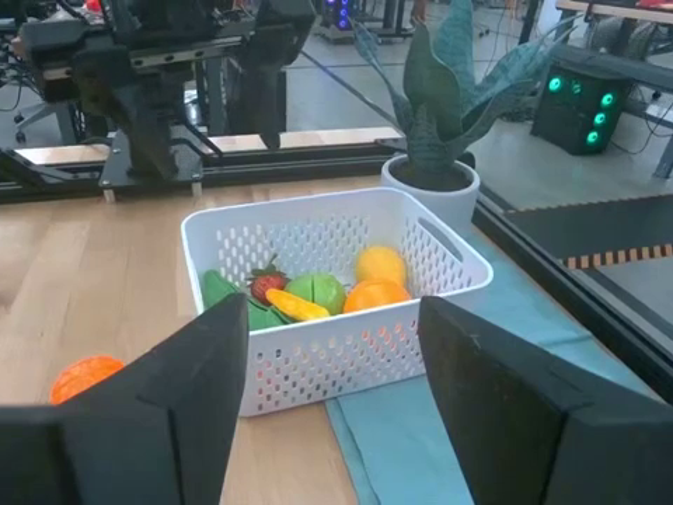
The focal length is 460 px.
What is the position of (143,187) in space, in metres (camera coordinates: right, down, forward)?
(-0.239, -0.081, 0.543)

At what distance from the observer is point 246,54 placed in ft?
1.05

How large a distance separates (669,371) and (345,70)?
4.41 m

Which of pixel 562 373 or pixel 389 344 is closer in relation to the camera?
pixel 562 373

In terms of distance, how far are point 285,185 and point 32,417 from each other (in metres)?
0.58

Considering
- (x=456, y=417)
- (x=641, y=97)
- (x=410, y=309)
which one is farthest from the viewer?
(x=641, y=97)

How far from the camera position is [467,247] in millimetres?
335

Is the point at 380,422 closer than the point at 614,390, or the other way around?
the point at 614,390

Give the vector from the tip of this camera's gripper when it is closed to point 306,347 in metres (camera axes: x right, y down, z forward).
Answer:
(-0.018, 0.038, 0.160)

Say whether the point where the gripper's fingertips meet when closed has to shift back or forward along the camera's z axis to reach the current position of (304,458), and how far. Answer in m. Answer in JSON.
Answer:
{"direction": "forward", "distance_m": 0.173}

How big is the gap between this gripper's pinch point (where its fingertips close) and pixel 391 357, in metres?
0.21

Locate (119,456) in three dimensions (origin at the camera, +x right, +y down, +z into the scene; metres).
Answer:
(-0.022, 0.021, 0.044)

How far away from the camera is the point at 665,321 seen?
173.5 centimetres

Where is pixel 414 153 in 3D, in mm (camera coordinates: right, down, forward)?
(74, -96, 453)

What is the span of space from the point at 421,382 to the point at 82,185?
0.46 meters

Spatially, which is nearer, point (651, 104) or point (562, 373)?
point (562, 373)

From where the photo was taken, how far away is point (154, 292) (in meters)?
0.40

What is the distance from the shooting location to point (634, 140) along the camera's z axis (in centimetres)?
331.6

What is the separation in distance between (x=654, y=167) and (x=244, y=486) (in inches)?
136.48

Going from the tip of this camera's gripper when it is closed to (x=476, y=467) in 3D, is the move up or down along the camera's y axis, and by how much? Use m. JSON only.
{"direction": "down", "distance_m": 0.021}

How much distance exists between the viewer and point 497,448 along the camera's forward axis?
0.08 meters

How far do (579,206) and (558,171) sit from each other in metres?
0.53

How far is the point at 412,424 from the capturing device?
306 millimetres

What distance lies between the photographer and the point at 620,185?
108.19 inches

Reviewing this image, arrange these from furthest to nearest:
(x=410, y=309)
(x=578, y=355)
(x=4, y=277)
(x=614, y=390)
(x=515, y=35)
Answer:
(x=515, y=35), (x=4, y=277), (x=578, y=355), (x=410, y=309), (x=614, y=390)

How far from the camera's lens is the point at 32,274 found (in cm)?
41.0

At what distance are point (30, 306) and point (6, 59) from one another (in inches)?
66.78
